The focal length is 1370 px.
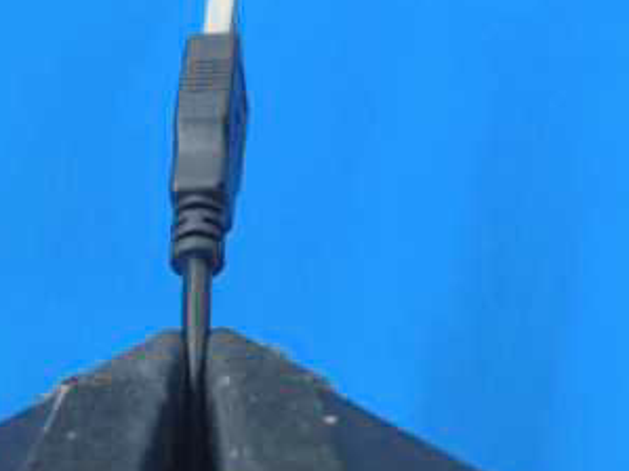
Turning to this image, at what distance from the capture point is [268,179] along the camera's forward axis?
0.267m

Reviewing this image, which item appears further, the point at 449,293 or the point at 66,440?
the point at 449,293

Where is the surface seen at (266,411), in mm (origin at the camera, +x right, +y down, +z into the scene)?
(-4, 14, 112)

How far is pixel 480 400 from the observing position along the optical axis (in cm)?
24.5

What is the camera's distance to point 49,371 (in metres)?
0.244

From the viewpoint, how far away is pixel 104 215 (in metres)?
0.261

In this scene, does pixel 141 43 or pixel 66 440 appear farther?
pixel 141 43

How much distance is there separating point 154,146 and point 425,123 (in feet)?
0.177

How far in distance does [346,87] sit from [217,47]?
0.108 metres

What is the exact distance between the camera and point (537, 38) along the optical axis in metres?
0.288

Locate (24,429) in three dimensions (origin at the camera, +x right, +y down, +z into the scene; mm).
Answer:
(-23, 15, 106)

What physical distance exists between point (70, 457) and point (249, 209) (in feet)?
0.546

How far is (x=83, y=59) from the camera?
280 mm

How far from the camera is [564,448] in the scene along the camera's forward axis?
241 mm

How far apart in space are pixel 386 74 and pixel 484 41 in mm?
22

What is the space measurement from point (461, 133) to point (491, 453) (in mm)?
67

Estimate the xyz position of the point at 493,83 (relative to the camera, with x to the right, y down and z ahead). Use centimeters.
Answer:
(3.6, -3.1, 28.1)

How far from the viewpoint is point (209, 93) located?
0.169 metres

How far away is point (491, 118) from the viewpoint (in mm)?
276

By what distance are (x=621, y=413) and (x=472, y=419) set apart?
0.087 feet
